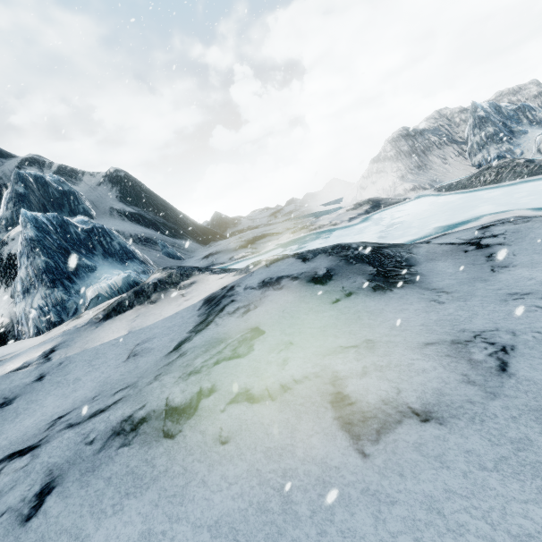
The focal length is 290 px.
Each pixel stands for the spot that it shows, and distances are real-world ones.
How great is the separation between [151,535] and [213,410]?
46.0 inches

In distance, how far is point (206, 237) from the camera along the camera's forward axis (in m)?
30.9

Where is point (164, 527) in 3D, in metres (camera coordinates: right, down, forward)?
(-0.83, 2.00, 2.22)

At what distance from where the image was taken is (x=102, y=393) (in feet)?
15.3

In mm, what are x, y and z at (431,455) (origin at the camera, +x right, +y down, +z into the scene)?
(1155, 1330, 2042)

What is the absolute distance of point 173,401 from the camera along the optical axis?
359 cm

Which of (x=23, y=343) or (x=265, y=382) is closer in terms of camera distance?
(x=265, y=382)

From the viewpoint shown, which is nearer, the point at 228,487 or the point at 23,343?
the point at 228,487

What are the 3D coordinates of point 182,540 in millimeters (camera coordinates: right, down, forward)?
(-651, 1974, 2084)

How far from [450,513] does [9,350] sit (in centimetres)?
1438

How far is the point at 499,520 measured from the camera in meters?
1.60

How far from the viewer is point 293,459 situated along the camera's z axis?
7.89 ft

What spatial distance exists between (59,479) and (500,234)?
319 inches

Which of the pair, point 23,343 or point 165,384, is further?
point 23,343

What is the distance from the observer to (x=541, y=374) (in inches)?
92.6

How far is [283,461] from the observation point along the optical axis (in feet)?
7.93

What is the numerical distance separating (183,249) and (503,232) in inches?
840

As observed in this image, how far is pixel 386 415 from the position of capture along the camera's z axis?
2.46 metres

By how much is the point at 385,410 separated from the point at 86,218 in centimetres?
2131

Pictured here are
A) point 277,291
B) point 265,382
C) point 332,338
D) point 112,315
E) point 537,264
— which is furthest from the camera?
point 112,315

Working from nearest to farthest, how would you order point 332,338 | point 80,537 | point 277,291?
point 80,537, point 332,338, point 277,291

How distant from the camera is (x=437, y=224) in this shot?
1063 cm

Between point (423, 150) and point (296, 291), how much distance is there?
24149 mm
